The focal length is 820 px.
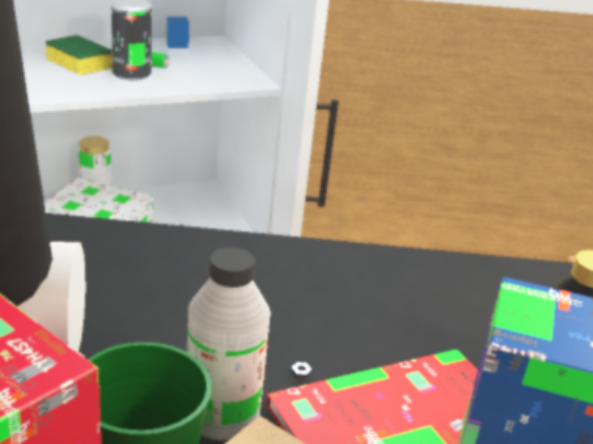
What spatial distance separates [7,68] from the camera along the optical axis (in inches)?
15.37

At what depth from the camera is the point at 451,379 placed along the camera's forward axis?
661 mm

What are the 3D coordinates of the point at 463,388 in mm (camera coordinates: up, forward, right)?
(-132, 652, 132)

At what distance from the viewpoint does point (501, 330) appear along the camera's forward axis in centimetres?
39.9

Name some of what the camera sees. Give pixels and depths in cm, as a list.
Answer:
- cup (147, 402): 54.5 cm
- book (385, 421): 60.8 cm
- bottle (230, 341): 54.5 cm
- box (543, 435): 40.1 cm

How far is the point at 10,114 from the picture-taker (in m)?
0.407

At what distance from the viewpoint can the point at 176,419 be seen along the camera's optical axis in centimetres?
54.3

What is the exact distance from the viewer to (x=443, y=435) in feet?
1.976

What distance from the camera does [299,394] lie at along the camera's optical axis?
2.047ft

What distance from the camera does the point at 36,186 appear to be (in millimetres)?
459
